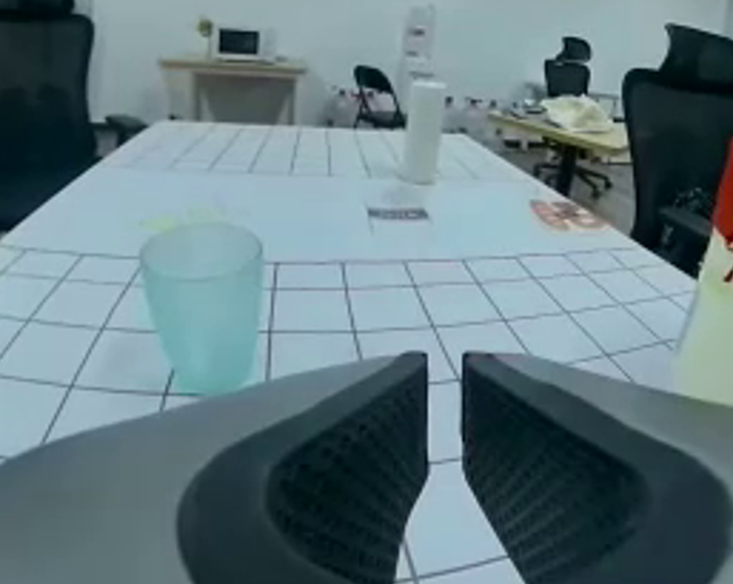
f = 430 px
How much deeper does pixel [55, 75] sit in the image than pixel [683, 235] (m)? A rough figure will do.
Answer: 0.7 m.
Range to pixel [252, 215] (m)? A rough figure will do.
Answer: 0.6 m.
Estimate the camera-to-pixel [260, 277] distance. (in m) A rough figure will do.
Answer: 0.3 m.
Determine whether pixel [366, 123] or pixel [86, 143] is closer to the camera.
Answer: Pixel [86, 143].
